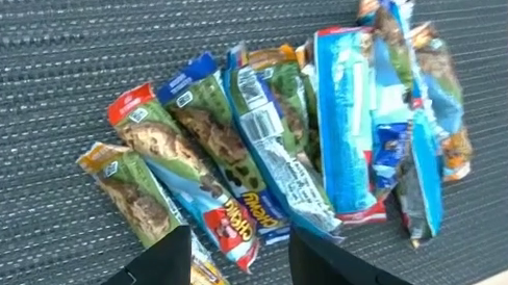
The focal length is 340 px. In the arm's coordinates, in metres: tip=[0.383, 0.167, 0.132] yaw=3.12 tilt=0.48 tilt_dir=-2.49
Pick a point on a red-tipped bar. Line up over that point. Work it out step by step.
Red-tipped bar: pixel (186, 175)
Spot straight below the gripper: (167, 207)
Offset right in the picture ≈ 0.011 m
Offset up in the picture ≈ 0.018 m
Picture right, in the arm's axes = (cos(yaw), sin(yaw)) = (cos(3.12), sin(3.12)) = (-1.000, 0.022)
Picture up, in the arm's axes = (-sin(yaw), cos(yaw)) = (-0.022, -1.000)
Move = offset right × picture right + offset up × picture up = 0.011 × (-1.000, 0.022) + 0.018 × (-0.022, -1.000) = (-0.011, -0.018) m
Target = tip + move = (0.383, 0.167) + (-0.011, -0.018) = (0.372, 0.149) m
Length of the move = √((-0.011)² + (-0.018)²) = 0.021 m
Lined up before moving (within 0.02 m)? 0.021 ≥ 0.02, so no
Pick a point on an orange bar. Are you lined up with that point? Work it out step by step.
Orange bar: pixel (135, 201)
Spot straight below the gripper: (167, 207)
Offset right in the picture ≈ -0.018 m
Offset up in the picture ≈ 0.005 m
Picture right, in the arm's axes = (cos(yaw), sin(yaw)) = (cos(3.12), sin(3.12)) = (-1.000, 0.022)
Picture up, in the arm's axes = (-sin(yaw), cos(yaw)) = (-0.022, -1.000)
Move = offset right × picture right + offset up × picture up = -0.018 × (-1.000, 0.022) + 0.005 × (-0.022, -1.000) = (0.018, -0.005) m
Target = tip + move = (0.383, 0.167) + (0.018, -0.005) = (0.401, 0.162) m
Length of the move = √(0.018² + (-0.005)²) = 0.019 m
Lined up (within 0.02 m)? 0.019 < 0.02, so yes
